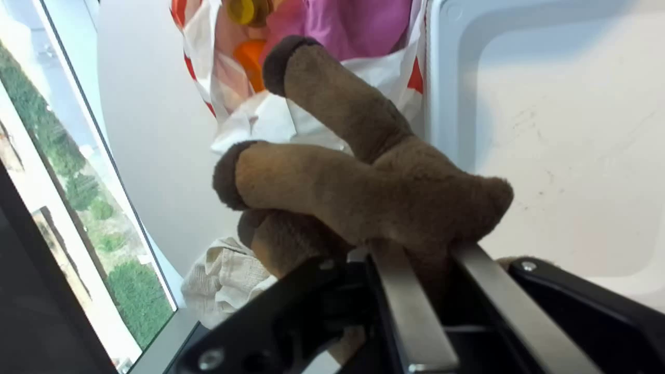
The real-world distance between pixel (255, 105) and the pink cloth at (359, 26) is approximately 6.3 inches.
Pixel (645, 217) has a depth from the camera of 15.9 inches.
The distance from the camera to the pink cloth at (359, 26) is 17.2 inches.
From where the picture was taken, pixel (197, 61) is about 15.8 inches away.
